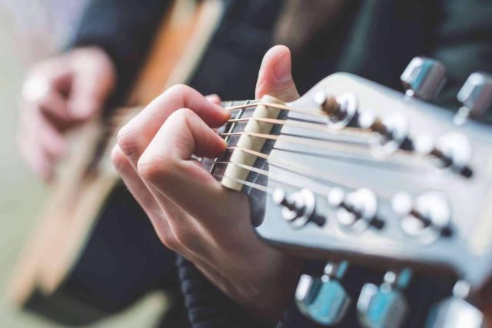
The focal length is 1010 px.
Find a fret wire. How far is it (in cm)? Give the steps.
Pixel: (230, 130)
Endpoints: (210, 172), (247, 100)
Size in pixels = sqrt((247 - 210)^2 + (172 - 100)^2) = 81 px
Physical size ≈ 4.0 cm
Distance from the camera = focal length * physical size / size in pixels = 1010 * 4.0 / 81 = 49.9 cm
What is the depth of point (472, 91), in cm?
38.1
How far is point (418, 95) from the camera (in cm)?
40.0
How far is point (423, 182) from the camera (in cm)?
38.9
